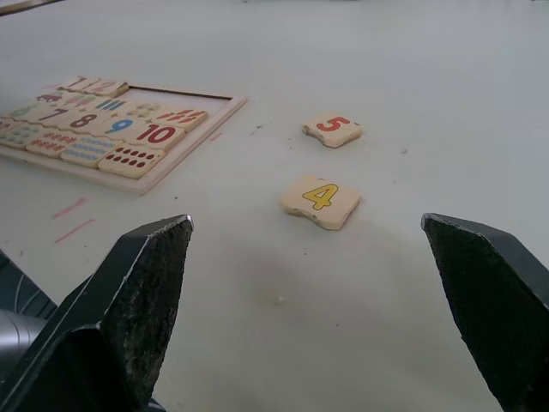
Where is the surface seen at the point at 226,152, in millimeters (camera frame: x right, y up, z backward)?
(-30, 33, -216)

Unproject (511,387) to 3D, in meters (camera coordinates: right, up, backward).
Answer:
(0.047, -0.036, -0.065)

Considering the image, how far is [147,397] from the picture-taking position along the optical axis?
0.225 ft

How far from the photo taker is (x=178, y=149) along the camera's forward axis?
219mm

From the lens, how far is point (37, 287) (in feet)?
0.495

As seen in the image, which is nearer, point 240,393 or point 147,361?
point 147,361

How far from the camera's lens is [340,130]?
21.4 cm

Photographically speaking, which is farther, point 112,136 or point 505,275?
point 112,136

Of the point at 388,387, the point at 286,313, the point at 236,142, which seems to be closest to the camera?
the point at 388,387

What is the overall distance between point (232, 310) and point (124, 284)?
7.6 centimetres

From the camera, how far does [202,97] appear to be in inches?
11.07

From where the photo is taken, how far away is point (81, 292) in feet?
0.198

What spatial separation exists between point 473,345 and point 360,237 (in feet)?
0.258

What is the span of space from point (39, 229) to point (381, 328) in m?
0.177

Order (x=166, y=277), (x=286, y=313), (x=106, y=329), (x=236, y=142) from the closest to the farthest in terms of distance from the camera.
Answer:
(x=106, y=329)
(x=166, y=277)
(x=286, y=313)
(x=236, y=142)

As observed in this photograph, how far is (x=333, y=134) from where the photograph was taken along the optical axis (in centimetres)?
21.1

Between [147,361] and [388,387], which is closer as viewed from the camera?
[147,361]

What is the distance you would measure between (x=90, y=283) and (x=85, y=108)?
0.880ft

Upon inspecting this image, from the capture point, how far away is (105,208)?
186 mm

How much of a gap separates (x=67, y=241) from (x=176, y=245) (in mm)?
114

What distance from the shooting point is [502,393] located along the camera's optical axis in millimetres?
67

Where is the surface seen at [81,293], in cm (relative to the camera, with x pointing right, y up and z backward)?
(-3.5, -1.6, -6.0)

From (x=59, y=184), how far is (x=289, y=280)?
0.162 metres
